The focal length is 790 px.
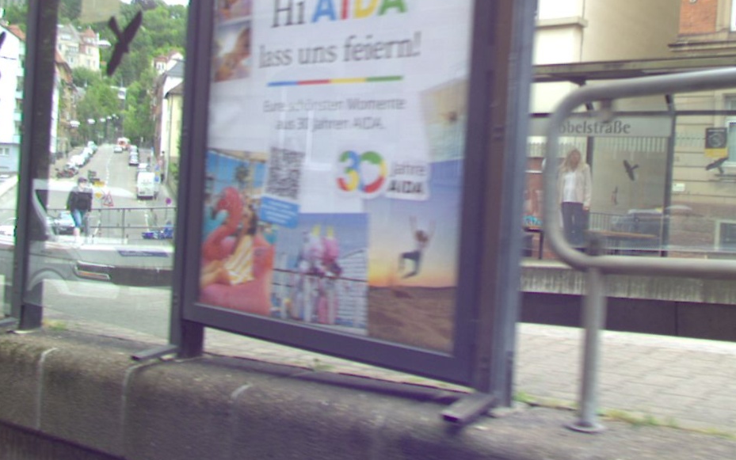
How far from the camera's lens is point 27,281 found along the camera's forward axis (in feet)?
22.8

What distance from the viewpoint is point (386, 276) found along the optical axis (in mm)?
12129

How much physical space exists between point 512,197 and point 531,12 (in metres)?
0.49

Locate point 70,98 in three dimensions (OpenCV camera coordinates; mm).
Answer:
(-5901, -2537, 15577)

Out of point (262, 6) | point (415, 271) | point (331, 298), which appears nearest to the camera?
point (262, 6)

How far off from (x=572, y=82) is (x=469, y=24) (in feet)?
1.25

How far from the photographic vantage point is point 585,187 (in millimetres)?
2121

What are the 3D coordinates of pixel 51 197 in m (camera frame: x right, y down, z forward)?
(-1.54, -0.15, 3.84)

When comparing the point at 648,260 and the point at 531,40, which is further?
the point at 531,40

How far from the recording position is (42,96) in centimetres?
365

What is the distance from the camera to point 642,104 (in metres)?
2.01

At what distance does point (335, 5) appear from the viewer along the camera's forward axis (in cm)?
259

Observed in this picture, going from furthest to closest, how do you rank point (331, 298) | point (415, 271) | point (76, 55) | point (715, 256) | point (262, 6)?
1. point (76, 55)
2. point (331, 298)
3. point (415, 271)
4. point (262, 6)
5. point (715, 256)

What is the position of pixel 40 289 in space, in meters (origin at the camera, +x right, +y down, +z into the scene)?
(-2.55, 0.45, 6.17)

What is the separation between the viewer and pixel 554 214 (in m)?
2.11

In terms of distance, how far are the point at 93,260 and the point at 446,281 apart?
891cm

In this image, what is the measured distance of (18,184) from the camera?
3.72 m

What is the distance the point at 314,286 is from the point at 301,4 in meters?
11.5

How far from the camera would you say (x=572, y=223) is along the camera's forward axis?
6.94ft

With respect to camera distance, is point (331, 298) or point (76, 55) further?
point (76, 55)

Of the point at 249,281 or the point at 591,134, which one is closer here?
the point at 591,134

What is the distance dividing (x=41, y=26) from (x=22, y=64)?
200 mm

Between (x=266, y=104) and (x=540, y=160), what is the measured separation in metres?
1.17
